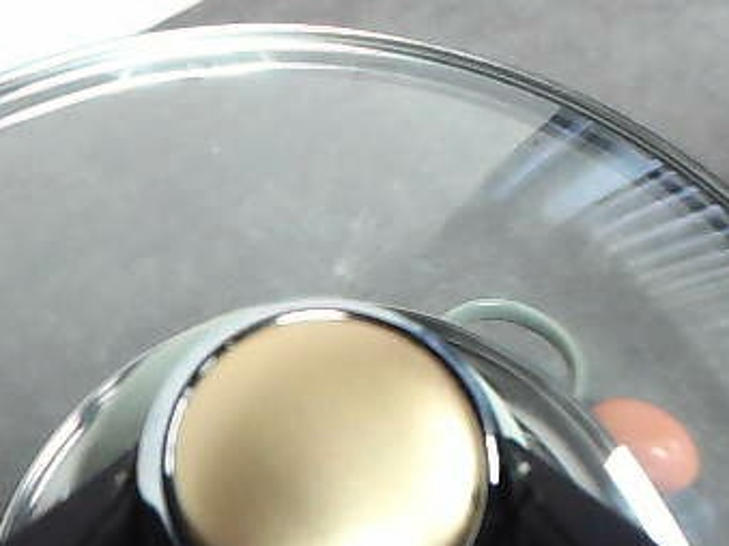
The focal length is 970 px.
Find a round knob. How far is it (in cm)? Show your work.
Location: (323, 441)
Opposite edges: (173, 467), (484, 467)
Span in pixels = 484 − 173 = 311 px
True span ≈ 3.5 cm
Distance = focal length × true span ÷ span in pixels = 970 × 3.5 ÷ 311 = 10.9 cm
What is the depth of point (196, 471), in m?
0.110
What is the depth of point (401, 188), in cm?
66.1
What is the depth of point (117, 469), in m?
0.120
